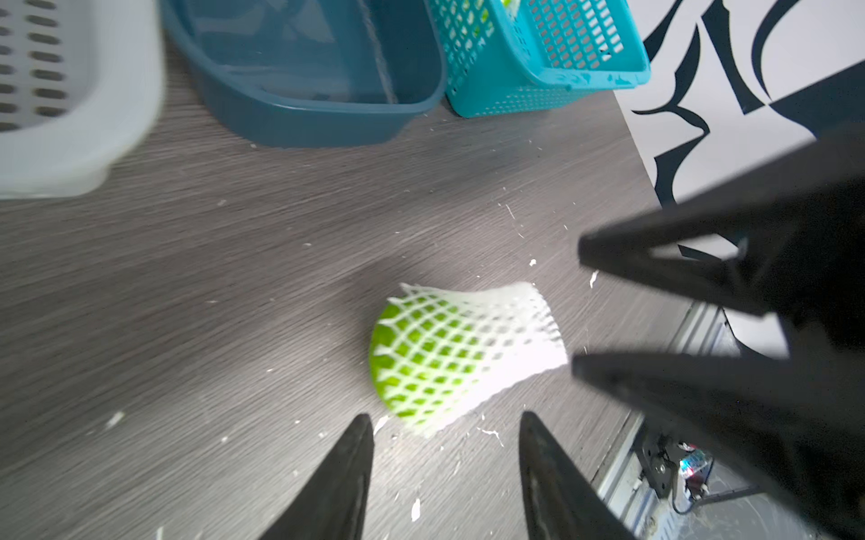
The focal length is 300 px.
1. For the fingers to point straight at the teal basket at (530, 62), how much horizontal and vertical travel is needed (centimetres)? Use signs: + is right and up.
+6.3, +10.8
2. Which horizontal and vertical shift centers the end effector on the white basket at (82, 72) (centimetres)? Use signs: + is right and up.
-10.2, +9.4
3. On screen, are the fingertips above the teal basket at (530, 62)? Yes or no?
No
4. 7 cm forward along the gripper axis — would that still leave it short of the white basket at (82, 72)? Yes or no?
No
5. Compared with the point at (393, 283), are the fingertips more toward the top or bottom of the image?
Bottom
